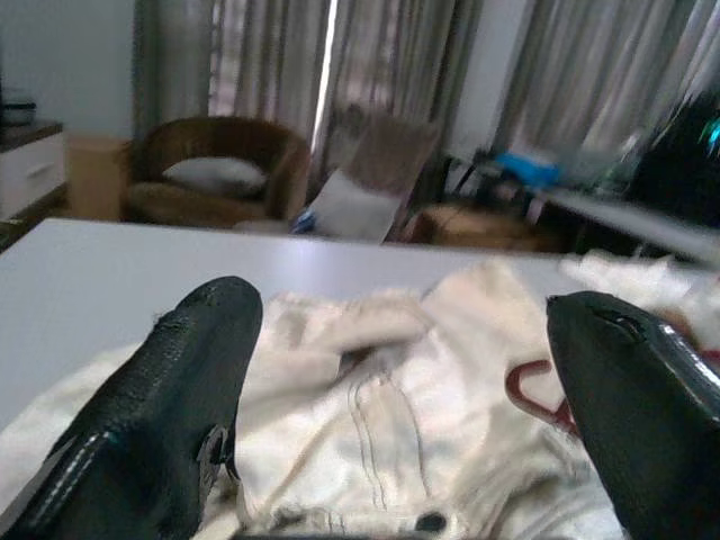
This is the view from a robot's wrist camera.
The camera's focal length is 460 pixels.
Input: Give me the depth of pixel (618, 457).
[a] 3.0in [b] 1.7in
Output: [a] 3.0in
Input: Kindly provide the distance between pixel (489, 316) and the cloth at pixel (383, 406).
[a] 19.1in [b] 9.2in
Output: [b] 9.2in
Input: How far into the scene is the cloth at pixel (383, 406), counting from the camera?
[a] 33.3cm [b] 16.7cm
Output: [a] 33.3cm
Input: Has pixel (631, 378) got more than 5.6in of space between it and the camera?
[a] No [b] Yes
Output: [a] No
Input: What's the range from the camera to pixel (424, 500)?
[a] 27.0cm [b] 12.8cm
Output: [a] 27.0cm
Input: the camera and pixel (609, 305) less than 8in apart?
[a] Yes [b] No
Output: [a] Yes
